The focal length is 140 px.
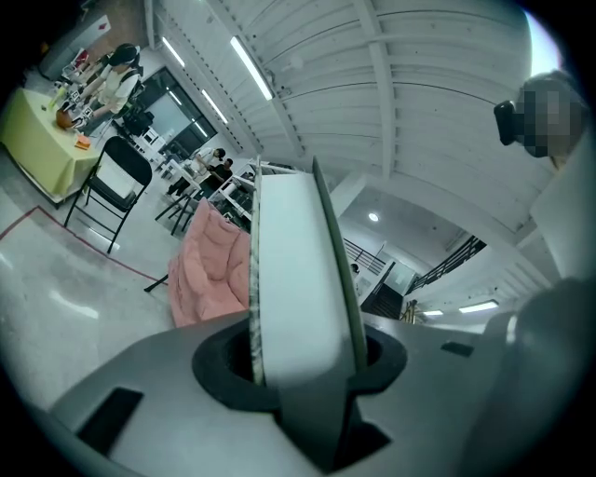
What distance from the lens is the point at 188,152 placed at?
4.034 m

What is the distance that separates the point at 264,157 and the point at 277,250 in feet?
15.708

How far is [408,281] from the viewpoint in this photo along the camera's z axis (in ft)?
18.298

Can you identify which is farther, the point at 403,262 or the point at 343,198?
the point at 403,262

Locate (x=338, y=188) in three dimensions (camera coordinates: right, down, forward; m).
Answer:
(0.616, -0.741, 1.997)

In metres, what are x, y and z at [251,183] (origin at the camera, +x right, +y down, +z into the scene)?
(-0.735, -0.876, 2.135)

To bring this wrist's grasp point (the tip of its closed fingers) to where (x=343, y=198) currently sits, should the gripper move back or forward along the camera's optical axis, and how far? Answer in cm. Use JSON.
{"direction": "forward", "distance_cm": 181.1}

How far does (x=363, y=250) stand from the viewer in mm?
7067

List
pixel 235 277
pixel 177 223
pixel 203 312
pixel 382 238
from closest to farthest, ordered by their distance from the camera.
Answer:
pixel 203 312 < pixel 235 277 < pixel 177 223 < pixel 382 238

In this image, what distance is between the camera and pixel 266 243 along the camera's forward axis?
90 mm

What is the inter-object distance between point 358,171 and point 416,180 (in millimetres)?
884

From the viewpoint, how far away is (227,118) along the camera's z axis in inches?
128.07

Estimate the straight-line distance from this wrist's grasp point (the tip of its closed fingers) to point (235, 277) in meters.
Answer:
1.168

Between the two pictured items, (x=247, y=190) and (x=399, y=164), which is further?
(x=247, y=190)

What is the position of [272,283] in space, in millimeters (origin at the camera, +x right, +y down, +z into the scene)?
(-14, 26, 78)

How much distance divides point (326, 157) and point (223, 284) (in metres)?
2.814

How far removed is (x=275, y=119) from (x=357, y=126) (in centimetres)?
198.9

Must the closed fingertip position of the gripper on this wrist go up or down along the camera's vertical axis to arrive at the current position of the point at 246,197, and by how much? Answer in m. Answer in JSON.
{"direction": "up", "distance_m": 0.707}

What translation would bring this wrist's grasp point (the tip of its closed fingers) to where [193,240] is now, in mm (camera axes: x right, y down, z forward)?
(-638, -36, 629)

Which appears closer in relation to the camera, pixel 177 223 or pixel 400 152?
pixel 400 152

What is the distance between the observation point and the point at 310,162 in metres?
2.866

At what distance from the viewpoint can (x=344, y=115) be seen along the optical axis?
5.270 feet

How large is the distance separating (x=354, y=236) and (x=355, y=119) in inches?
267.30

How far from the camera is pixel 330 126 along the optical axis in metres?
1.931

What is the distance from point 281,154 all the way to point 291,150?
1.534 feet

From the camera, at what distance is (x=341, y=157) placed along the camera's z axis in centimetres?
237.3

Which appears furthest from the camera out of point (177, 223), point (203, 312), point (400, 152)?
point (177, 223)
